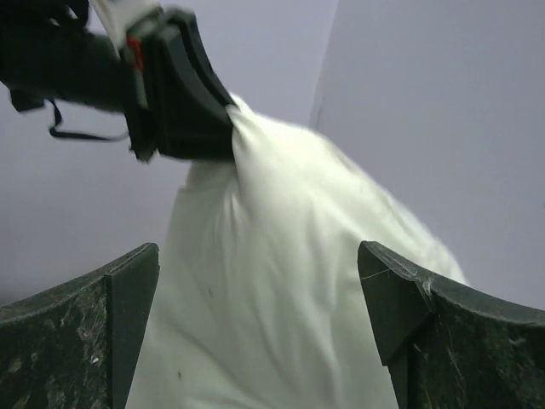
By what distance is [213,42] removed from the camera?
0.689 m

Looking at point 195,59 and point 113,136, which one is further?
point 113,136

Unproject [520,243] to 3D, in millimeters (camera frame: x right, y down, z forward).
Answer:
(385, 58, 517)

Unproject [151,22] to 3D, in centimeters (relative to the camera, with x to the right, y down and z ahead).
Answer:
(-8.1, -12.1, 21.9)

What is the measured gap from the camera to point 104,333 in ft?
0.321

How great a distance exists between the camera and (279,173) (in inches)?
9.71

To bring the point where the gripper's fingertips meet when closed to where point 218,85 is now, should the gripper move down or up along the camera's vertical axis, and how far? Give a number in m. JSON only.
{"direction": "up", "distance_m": 0.113}

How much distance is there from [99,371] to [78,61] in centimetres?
21.6

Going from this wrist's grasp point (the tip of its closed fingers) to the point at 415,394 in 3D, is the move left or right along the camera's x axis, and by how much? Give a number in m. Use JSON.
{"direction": "right", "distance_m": 0.047}

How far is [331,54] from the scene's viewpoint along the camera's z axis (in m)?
0.813

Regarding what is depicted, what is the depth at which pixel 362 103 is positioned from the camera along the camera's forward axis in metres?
0.751

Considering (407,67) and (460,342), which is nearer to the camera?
(460,342)

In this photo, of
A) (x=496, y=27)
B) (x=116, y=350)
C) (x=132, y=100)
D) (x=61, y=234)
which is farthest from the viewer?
(x=61, y=234)

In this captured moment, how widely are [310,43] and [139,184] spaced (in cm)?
52.0

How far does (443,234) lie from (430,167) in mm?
128

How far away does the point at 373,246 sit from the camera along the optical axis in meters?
0.134

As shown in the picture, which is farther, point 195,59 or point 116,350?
point 195,59

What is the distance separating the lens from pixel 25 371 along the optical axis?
67 millimetres

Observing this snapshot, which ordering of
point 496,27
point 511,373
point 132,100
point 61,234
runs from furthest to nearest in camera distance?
1. point 61,234
2. point 496,27
3. point 132,100
4. point 511,373

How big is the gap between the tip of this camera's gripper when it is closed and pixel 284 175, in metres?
0.107

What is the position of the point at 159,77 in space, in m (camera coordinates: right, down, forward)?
(-0.078, -0.087, 0.226)

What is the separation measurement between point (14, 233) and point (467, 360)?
0.819 meters

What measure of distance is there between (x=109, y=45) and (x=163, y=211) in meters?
0.616

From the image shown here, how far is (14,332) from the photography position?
0.064 m

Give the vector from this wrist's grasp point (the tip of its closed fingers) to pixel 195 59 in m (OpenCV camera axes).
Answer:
(-0.052, -0.127, 0.098)

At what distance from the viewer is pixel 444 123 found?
603 mm
